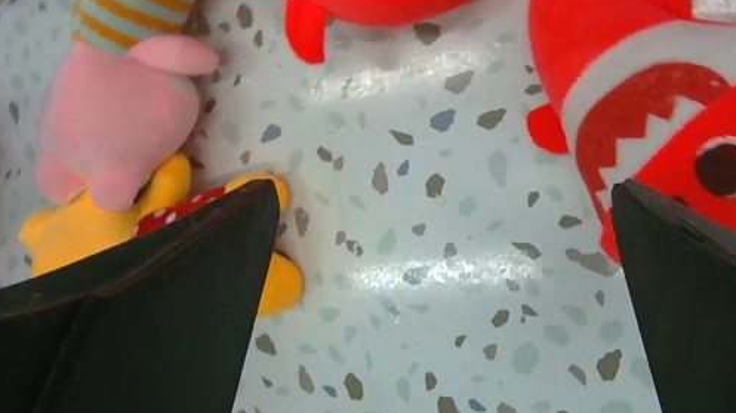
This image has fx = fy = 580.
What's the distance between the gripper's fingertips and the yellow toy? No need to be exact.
~36 cm.

